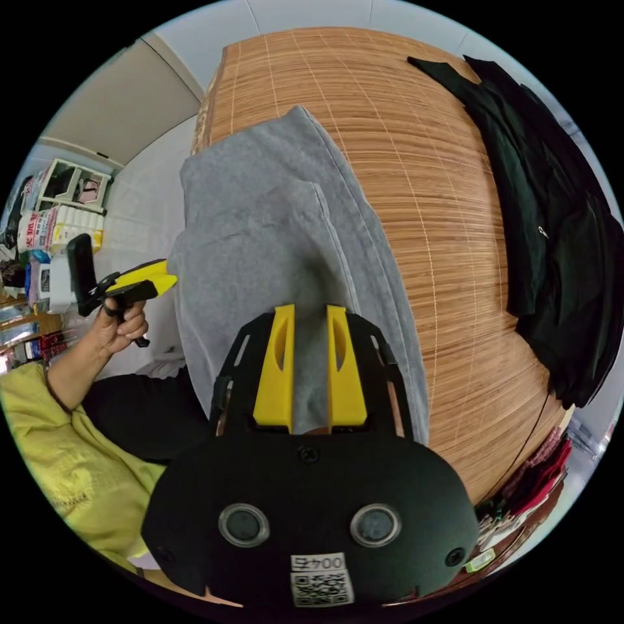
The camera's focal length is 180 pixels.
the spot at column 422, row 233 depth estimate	14.5 cm.
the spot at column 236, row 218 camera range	14.8 cm.
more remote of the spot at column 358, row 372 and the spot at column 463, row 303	The spot at column 463, row 303.
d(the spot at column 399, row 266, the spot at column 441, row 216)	7.8 cm.
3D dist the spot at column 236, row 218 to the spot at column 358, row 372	16.5 cm.
